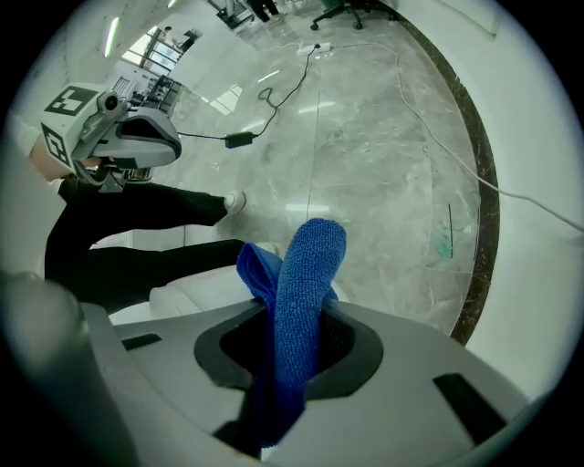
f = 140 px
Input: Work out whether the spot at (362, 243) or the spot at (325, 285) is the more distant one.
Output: The spot at (362, 243) is more distant.
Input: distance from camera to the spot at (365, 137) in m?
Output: It's 0.399 metres away.
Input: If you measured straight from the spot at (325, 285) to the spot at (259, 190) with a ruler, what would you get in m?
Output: Around 0.587 metres, point to point.
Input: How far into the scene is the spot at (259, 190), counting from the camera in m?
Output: 0.600 metres or so.
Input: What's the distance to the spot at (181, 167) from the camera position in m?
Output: Roughly 1.081 metres.
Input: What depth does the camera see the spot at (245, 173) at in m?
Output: It's about 0.645 metres away.
